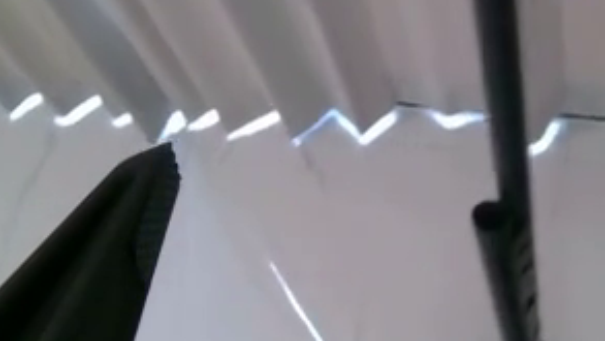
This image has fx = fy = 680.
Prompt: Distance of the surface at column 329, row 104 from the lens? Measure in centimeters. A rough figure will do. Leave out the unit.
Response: 158

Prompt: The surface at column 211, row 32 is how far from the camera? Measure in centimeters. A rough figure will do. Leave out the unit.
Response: 146

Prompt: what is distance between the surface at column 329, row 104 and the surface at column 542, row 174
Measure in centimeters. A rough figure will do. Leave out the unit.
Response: 53

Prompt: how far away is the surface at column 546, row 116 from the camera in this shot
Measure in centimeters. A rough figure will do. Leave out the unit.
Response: 132

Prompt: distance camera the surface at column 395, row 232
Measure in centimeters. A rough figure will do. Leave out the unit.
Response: 133

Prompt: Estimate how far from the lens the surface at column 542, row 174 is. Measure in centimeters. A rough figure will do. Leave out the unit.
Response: 128

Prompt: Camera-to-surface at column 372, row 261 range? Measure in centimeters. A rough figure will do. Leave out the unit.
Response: 130

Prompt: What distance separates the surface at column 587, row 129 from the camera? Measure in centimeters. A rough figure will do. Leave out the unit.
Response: 133

